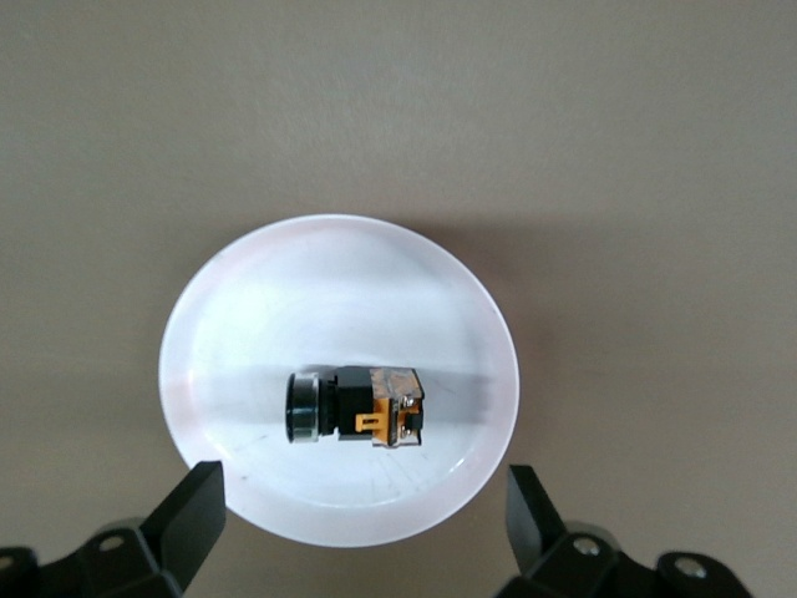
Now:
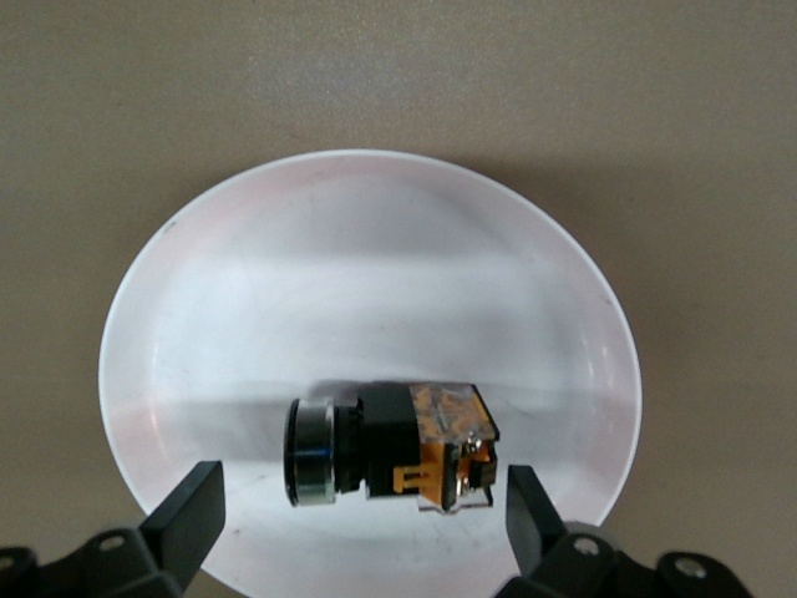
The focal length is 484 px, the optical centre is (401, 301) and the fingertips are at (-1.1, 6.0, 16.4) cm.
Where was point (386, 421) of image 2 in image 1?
[352, 385]
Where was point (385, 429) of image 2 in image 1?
[351, 390]
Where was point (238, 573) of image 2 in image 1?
[245, 506]
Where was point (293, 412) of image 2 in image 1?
[291, 381]
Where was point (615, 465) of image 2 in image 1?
[505, 424]
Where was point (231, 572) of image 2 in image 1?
[240, 505]
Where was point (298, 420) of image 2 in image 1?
[294, 386]
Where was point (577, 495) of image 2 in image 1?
[482, 446]
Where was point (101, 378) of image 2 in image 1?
[161, 360]
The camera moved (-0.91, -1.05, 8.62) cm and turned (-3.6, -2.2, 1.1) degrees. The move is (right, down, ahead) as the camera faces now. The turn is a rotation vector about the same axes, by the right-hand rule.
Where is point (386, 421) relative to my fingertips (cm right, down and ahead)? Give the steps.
Match in image 1: (352, 385)
Lens distortion: small
With the camera's turn undone = (352, 385) rotated by (3.6, 2.2, -1.1) degrees = (372, 354)
Parallax in y = 354 - 421 = -67 px
Pixels from centre = 354 - 301 = 53 px
Depth = (focal length * move down - pixels from centre * move ahead) / parallax = (484 * (-1.05) - 53 * 8.62) / (-67) = (-508.2 - 456.86) / (-67) = -965.06 / (-67) = 14.4 cm
Right of the camera = (x - centre x) * depth / focal length = (386 - 401) * 14.4 / 484 = -0.4 cm
Down from the camera = (y - centre y) * depth / focal length = (421 - 301) * 14.4 / 484 = 3.6 cm
From the fingertips = (right, down, depth) - fingertips = (-0.4, 3.6, 14.4) - (-1.1, 6.0, 16.4) = (0.7, -2.4, -2.0) cm
Between the fingers? no
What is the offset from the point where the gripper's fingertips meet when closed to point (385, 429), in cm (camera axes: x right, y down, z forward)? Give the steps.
Match in image 1: (351, 390)
Lens distortion: small
With the camera's turn undone = (351, 390) rotated by (3.6, 2.2, -1.1) degrees = (372, 359)
Parallax in y = 359 - 429 = -70 px
Pixels from centre = 359 - 301 = 58 px
Depth = (focal length * move down - pixels from centre * move ahead) / parallax = (484 * (-1.05) - 58 * 8.62) / (-70) = (-508.2 - 499.96) / (-70) = -1008.16 / (-70) = 14.4 cm
Right of the camera = (x - centre x) * depth / focal length = (385 - 401) * 14.4 / 484 = -0.5 cm
Down from the camera = (y - centre y) * depth / focal length = (429 - 301) * 14.4 / 484 = 3.8 cm
From the fingertips = (right, down, depth) - fingertips = (-0.5, 3.8, 14.4) - (-1.1, 6.0, 16.4) = (0.6, -2.2, -2.0) cm
Between the fingers? no
